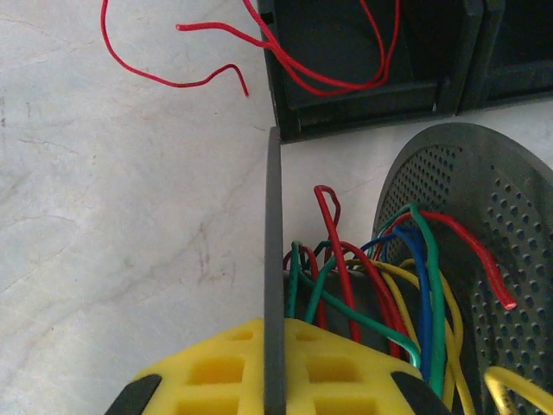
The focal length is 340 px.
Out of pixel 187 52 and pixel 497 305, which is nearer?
pixel 497 305

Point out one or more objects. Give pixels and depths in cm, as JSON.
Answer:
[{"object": "black bin", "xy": [371, 117], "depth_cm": 22.7}]

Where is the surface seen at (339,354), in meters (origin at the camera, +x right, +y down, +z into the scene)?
(0.014, 0.031, 0.071)

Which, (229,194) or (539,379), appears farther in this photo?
(229,194)

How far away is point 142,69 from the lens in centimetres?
27.3

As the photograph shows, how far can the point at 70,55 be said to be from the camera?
278mm

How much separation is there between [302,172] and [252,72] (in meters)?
0.090

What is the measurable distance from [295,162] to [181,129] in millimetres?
93

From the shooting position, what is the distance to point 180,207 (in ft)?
0.848

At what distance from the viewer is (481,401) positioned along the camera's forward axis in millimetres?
107

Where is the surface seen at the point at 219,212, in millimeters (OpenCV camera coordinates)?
(-40, 3, 256)

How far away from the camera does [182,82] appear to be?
0.884 ft

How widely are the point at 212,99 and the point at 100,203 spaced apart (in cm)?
11.9

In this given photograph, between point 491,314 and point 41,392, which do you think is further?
point 41,392

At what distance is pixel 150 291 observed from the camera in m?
0.253

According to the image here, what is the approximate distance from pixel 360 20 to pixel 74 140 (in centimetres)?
24.6

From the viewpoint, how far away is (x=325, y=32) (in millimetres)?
265

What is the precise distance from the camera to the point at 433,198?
0.141m
